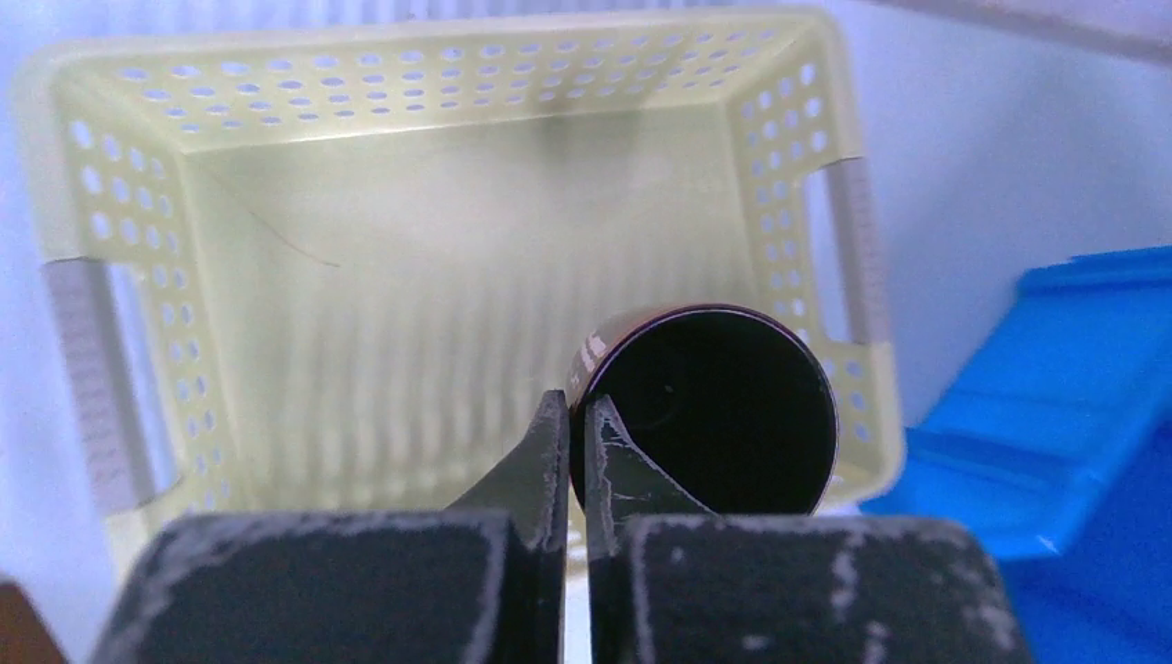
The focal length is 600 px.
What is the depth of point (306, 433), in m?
0.271
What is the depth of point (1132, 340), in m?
0.286
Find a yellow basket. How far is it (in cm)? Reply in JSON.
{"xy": [380, 201], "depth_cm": 27.7}
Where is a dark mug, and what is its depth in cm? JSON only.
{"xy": [709, 376], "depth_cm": 18.1}
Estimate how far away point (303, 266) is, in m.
0.269
